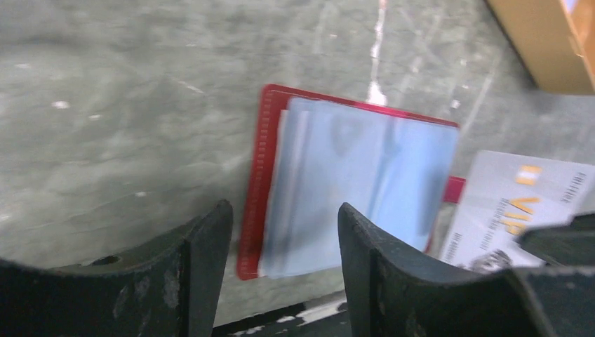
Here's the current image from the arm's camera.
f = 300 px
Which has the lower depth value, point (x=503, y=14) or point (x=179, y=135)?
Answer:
point (x=179, y=135)
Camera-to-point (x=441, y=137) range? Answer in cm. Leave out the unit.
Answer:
21.0
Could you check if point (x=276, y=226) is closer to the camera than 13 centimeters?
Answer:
no
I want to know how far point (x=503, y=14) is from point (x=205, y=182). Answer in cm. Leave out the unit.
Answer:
22.9
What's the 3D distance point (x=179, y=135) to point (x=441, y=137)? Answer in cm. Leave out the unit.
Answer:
17.1
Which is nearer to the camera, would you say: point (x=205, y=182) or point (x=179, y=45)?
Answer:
point (x=179, y=45)
